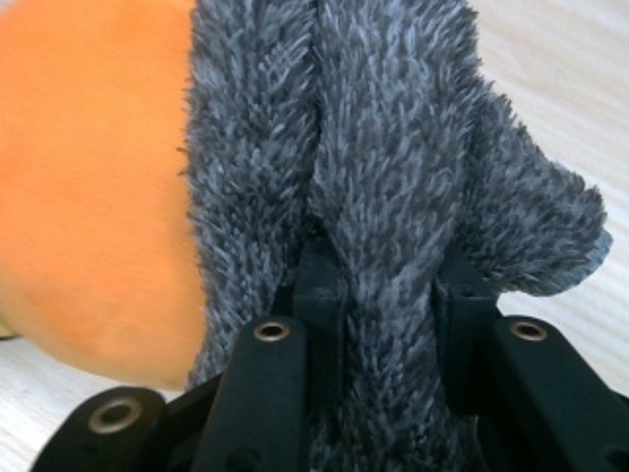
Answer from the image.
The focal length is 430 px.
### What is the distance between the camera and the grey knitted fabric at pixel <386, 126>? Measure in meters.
0.08 meters.

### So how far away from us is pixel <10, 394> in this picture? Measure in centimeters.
Roughly 17 centimeters.

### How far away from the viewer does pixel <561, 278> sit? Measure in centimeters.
9 centimeters, roughly.

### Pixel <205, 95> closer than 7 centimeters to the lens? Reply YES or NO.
NO

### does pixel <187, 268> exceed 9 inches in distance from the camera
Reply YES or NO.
NO

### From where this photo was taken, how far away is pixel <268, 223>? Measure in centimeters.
Maybe 9 centimeters.

